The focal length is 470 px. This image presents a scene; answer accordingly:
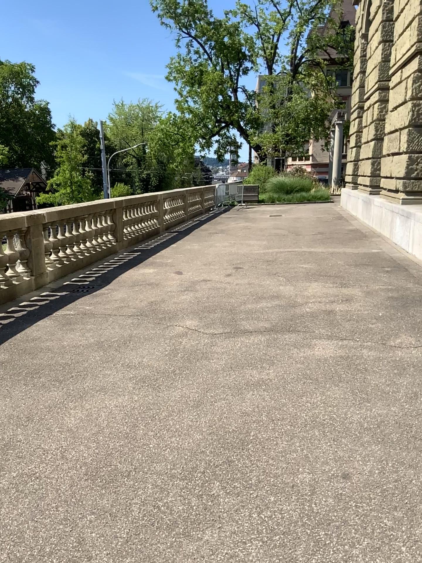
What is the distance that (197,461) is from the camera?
2.44 metres

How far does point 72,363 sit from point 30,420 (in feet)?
3.00

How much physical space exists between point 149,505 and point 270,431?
867 millimetres

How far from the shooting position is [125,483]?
7.53 ft

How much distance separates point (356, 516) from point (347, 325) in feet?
8.60

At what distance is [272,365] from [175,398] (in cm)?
88

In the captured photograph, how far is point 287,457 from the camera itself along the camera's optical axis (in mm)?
2467

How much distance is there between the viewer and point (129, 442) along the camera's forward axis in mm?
2662

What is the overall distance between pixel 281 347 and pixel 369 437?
1.42m

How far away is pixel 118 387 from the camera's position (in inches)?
132

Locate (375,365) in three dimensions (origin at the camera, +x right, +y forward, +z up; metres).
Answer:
(1.29, 3.63, -0.70)

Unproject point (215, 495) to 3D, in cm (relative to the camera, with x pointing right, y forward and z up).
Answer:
(2, 219, -103)

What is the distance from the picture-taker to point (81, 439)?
2.70 meters

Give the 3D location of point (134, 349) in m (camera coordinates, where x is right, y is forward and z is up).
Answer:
(-0.66, 4.07, -0.65)

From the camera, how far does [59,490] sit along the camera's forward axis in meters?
2.26

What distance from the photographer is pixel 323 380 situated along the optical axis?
11.0ft

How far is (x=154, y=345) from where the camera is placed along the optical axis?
4.15m
